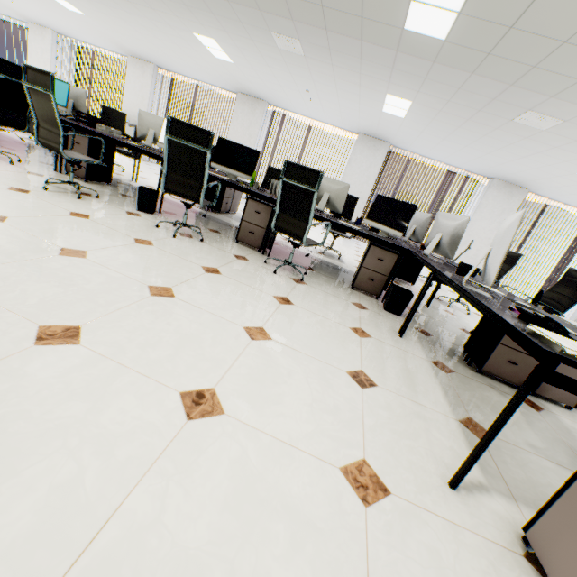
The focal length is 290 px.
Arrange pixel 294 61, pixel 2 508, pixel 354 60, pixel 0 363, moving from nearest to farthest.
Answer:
1. pixel 2 508
2. pixel 0 363
3. pixel 354 60
4. pixel 294 61

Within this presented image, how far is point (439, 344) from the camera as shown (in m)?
2.99

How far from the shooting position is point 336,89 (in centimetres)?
589

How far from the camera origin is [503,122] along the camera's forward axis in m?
4.69

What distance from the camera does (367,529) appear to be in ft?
3.27

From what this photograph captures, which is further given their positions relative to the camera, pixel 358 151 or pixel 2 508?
pixel 358 151

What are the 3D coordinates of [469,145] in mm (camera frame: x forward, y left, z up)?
(6301, -3948, 3121)

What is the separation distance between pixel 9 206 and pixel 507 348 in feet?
14.8

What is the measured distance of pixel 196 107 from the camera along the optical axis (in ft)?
260

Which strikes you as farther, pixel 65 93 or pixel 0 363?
pixel 65 93

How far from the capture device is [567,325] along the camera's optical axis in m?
1.84

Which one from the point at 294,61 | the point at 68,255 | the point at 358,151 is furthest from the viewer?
the point at 358,151

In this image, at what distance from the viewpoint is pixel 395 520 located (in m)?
1.06

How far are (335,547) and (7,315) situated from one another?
1.68 metres

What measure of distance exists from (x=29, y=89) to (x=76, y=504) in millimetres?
4025

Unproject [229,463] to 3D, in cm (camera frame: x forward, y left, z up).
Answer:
(105, 21, -64)

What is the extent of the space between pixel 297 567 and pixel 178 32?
327 inches

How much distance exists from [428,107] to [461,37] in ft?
7.15

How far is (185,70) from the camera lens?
877cm

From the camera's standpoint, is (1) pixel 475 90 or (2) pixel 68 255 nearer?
(2) pixel 68 255

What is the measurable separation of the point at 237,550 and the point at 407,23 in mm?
4667

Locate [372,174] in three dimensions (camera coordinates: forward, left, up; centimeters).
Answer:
(878, -257, 347)

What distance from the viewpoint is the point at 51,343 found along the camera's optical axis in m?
1.28
